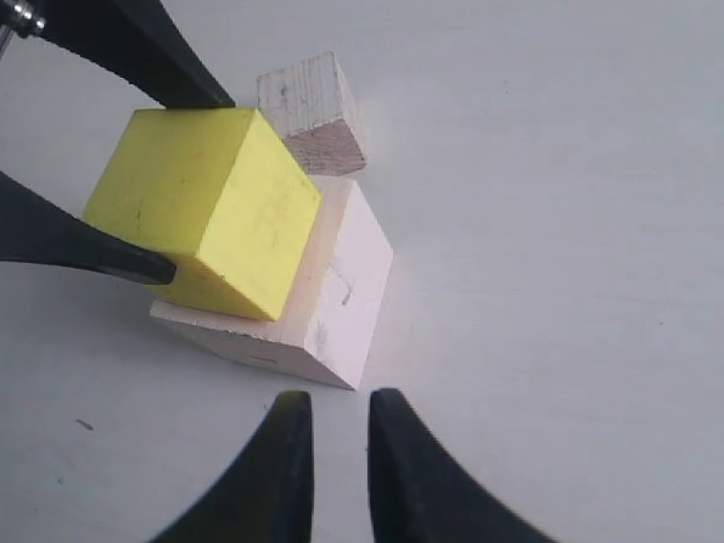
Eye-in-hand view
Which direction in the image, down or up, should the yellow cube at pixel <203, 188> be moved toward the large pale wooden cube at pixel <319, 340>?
down
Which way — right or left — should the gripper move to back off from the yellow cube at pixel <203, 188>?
right
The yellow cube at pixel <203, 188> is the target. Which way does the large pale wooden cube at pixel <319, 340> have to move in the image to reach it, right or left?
left
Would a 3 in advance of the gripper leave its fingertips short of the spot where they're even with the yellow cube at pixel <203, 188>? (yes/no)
yes
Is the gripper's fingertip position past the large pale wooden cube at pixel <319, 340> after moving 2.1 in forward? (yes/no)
no
